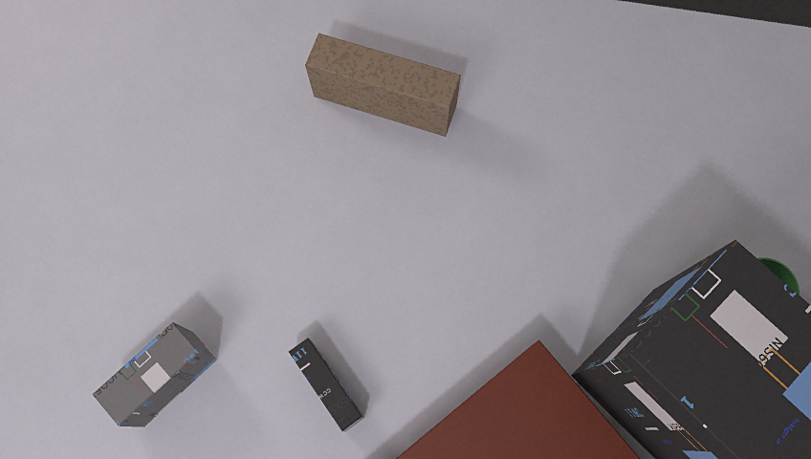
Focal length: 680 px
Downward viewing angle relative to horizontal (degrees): 73
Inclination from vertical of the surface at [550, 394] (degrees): 90
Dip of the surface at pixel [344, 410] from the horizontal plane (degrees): 0
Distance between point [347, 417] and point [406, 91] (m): 0.221
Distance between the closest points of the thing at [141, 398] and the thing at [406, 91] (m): 0.196
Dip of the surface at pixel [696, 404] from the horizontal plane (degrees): 0
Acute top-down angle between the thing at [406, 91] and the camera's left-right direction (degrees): 19
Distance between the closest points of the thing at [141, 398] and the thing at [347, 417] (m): 0.052
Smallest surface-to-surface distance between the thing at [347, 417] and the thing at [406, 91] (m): 0.176
